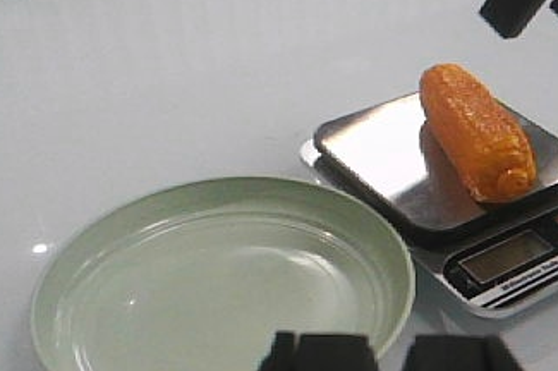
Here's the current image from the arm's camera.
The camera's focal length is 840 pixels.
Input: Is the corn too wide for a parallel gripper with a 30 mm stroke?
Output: Yep.
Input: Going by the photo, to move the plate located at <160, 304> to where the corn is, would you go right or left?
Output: Right.
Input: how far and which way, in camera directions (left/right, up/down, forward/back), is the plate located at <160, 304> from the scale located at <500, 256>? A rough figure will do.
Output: 187 mm to the left, 25 mm down and 12 mm back.
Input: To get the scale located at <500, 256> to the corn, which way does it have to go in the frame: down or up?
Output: Up.
